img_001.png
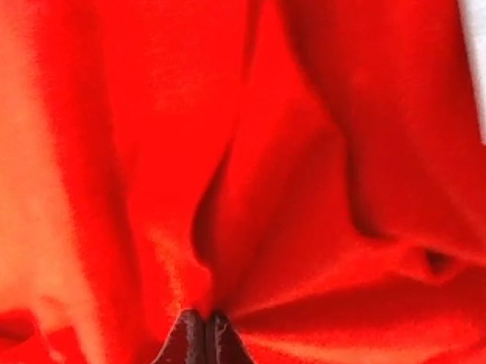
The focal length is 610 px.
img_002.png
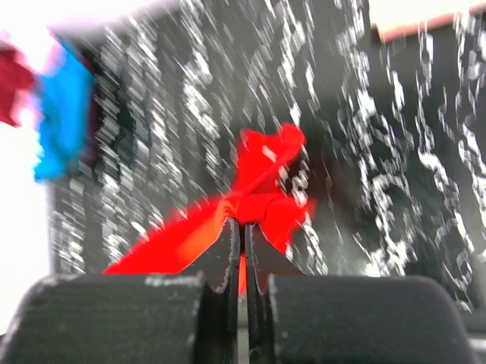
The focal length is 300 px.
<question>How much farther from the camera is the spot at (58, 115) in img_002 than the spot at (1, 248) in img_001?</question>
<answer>45.7 cm</answer>
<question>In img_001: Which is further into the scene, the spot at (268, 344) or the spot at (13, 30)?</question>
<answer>The spot at (268, 344)</answer>
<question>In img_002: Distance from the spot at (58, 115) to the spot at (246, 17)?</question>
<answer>46.8 cm</answer>
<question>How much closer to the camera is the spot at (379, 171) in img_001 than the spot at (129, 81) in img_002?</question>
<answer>60.2 cm</answer>
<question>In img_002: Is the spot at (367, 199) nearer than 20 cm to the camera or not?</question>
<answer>No</answer>
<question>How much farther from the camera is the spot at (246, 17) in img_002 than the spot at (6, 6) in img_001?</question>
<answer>48.2 cm</answer>
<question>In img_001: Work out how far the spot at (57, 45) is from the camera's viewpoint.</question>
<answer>13.3 cm</answer>
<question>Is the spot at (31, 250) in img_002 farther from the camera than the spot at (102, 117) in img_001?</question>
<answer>Yes</answer>
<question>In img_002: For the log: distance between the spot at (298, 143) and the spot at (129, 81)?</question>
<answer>45.8 cm</answer>
